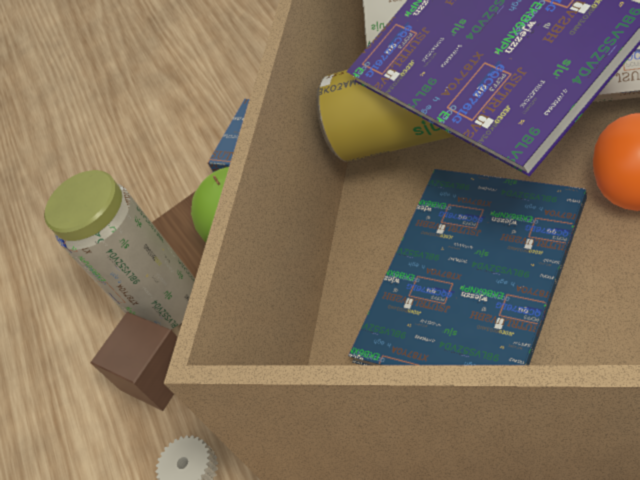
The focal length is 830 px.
How far is the book seen at (472, 273) from me, looking through this camera?
0.640 meters.
Let me know the depth of the jar seen at (119, 247).
0.633 meters.
What is the distance between the camera and the gear seen at (187, 460)?
0.628 meters.
How much distance separates the camera from the block seen at (138, 359)?
0.648 meters.
What's the depth of the point at (559, 287) in this frame?
0.621 meters.
I need the actual distance from the gear seen at (187, 460) to the point at (303, 53), not the on-screen one.
0.336 meters.
